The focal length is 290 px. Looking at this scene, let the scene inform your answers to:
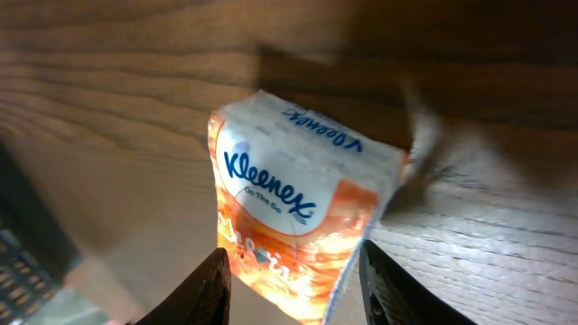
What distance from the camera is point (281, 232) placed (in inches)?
3.20

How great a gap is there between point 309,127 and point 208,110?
54 millimetres

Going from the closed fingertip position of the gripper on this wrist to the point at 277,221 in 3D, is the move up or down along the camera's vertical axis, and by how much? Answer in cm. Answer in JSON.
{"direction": "up", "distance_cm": 1.8}

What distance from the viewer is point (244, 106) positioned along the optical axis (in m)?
0.090

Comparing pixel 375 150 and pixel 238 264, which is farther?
pixel 238 264

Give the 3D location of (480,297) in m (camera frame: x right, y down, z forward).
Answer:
(0.064, 0.045, 0.096)

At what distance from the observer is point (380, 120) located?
0.084m

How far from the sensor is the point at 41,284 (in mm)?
382

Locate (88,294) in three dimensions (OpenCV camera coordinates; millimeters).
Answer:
(-409, 277, 602)

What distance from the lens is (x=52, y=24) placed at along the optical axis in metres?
0.150

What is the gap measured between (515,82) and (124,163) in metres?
0.201

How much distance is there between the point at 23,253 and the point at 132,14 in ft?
1.316

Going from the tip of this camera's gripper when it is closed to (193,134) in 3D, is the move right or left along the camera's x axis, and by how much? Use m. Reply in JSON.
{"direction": "left", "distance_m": 0.042}

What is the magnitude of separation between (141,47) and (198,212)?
0.092 metres

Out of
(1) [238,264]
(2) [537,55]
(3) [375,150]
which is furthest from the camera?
(1) [238,264]

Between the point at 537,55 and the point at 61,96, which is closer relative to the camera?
the point at 537,55

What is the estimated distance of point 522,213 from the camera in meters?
0.076

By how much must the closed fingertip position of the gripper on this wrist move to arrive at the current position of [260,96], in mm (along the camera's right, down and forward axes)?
(-8, -57, 3)

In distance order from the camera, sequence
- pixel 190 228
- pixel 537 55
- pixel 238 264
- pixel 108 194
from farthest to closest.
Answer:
1. pixel 108 194
2. pixel 190 228
3. pixel 238 264
4. pixel 537 55

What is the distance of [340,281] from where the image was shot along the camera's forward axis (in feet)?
0.280

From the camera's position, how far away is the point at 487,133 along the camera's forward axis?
7.1 cm

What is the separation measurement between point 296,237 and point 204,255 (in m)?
0.136

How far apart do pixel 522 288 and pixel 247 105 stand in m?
0.100

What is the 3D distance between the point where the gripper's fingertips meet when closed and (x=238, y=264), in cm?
1.8

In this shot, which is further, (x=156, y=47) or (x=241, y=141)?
(x=156, y=47)

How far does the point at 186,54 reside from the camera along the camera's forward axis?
111 mm

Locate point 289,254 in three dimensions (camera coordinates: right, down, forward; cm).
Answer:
(0.1, 2.7, 8.5)
